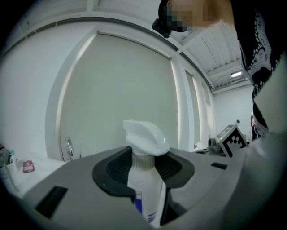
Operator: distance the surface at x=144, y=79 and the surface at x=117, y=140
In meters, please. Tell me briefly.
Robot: 0.815 meters or so.
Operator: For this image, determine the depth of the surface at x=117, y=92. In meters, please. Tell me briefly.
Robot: 0.678 meters.
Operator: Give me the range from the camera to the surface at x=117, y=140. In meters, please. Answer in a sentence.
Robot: The camera is 0.624 meters from the surface at x=117, y=140.
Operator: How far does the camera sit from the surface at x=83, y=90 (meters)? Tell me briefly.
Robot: 0.522 meters from the camera.
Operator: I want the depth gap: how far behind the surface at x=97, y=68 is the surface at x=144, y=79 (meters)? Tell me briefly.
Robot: About 0.264 meters further away.
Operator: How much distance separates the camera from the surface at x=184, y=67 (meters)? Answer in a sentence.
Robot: It's about 1.474 meters away.
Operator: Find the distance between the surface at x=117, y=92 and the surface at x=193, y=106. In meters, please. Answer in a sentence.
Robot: It's about 1.710 meters.
